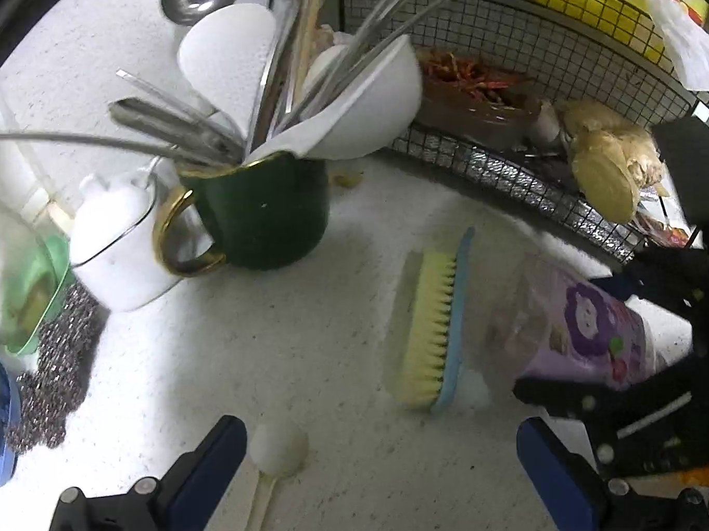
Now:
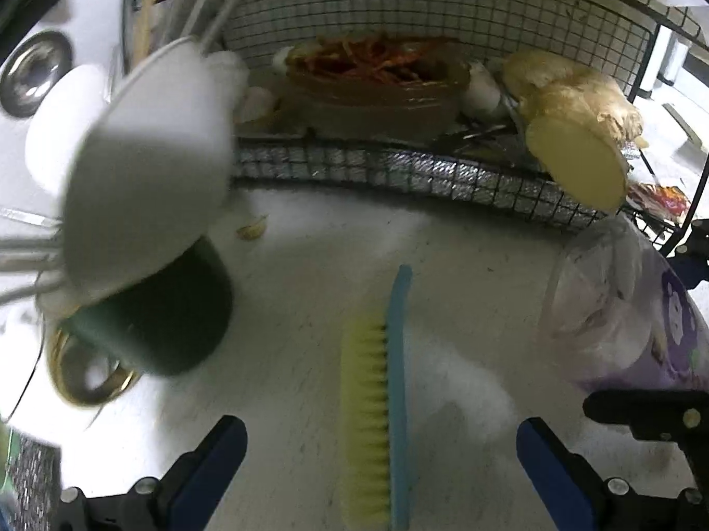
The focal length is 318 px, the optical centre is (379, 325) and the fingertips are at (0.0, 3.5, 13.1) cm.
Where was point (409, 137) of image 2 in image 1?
[489, 143]
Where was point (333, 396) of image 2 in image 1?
[399, 308]
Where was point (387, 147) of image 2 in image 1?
[472, 146]
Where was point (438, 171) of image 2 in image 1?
[504, 173]
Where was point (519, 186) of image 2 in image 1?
[560, 198]
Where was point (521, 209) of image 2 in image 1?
[558, 215]
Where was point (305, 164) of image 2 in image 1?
[406, 141]
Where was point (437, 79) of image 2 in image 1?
[515, 106]
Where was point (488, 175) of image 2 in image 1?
[539, 185]
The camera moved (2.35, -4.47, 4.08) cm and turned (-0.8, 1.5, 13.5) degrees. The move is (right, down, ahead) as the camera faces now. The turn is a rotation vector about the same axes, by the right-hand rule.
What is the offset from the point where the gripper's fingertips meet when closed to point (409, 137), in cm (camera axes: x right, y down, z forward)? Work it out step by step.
Match in image 1: (489, 143)
Lens distortion: too large to triangulate
Depth by eye ~ 14.0 cm
Right of the camera ~ 1.5 cm
Down from the camera ~ -9.5 cm
From the fingertips = (right, down, depth) - fingertips = (1.5, -9.5, 14.0) - (0.0, 3.5, 13.1) = (1.5, -13.0, 0.9) cm
Between the fingers? no
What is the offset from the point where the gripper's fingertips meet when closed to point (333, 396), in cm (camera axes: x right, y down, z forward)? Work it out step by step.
Match in image 1: (399, 308)
Lens distortion: small
With the camera's turn undone = (399, 308) rotated by (0.8, -1.5, -13.5) degrees = (386, 300)
Disparity in y = 300 - 396 = -96 px
Pixels from centre = 300 - 325 = -25 px
Depth = (focal length * move down - pixels from centre * move ahead) / disparity = (318 * (-4.47) - (-25) * 4.08) / (-96) = (-1421.46 - (-102)) / (-96) = -1319.46 / (-96) = 13.7 cm
Right of the camera = (x - centre x) * depth / focal length = (333 - 379) * 13.7 / 318 = -2.0 cm
Down from the camera = (y - centre y) * depth / focal length = (396 - 325) * 13.7 / 318 = 3.1 cm
From the fingertips = (right, down, depth) - fingertips = (-2.0, 3.1, 13.7) - (0.0, 3.5, 13.1) = (-2.0, -0.4, 0.6) cm
Between the fingers? maybe
